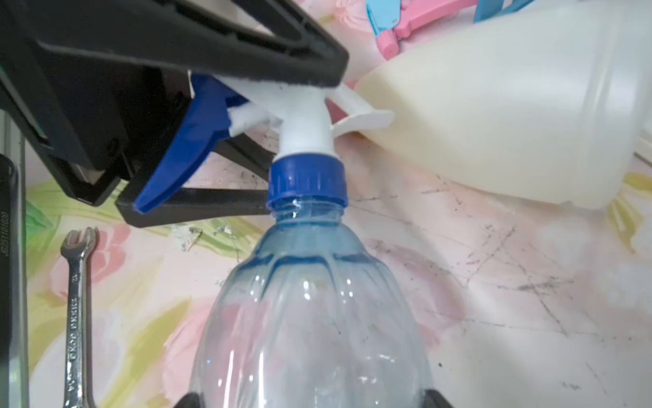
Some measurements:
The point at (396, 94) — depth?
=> 17.6 cm
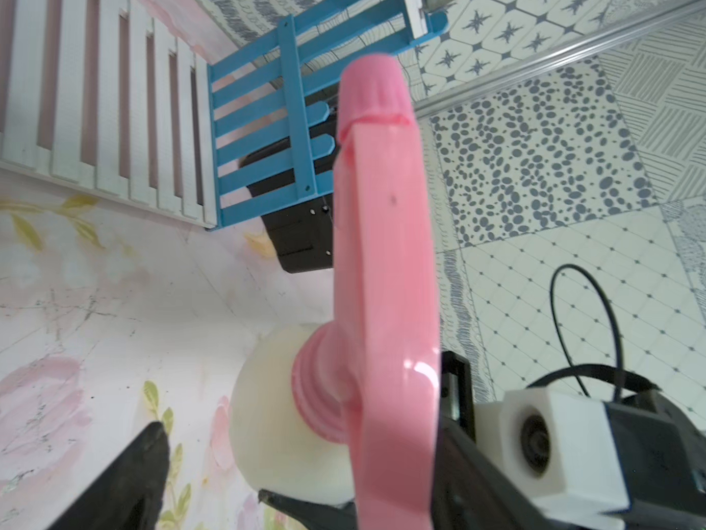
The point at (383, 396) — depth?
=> 6.3 cm
